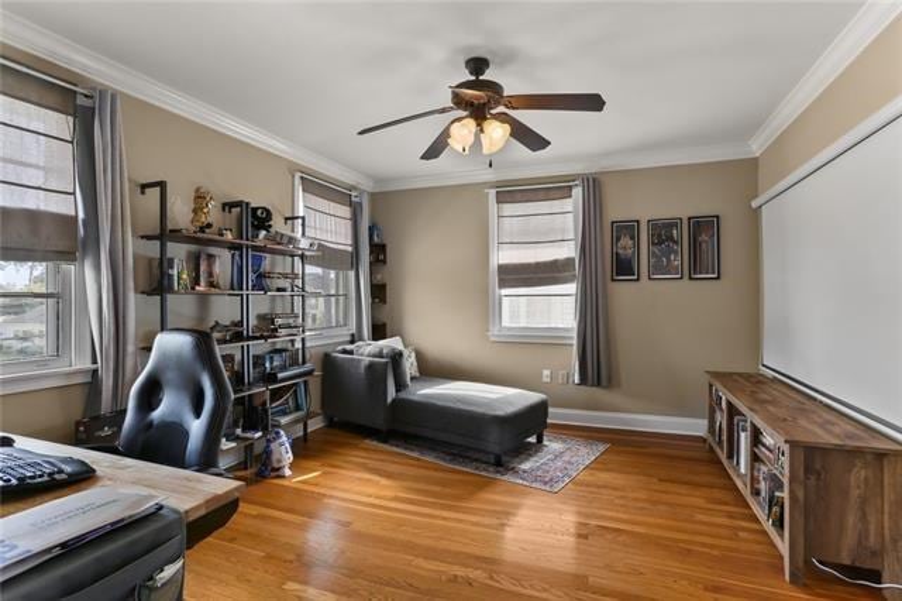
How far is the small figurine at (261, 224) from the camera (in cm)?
363.9
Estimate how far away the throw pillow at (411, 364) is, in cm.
488.7
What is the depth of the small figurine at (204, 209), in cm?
315.6
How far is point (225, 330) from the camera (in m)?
3.330
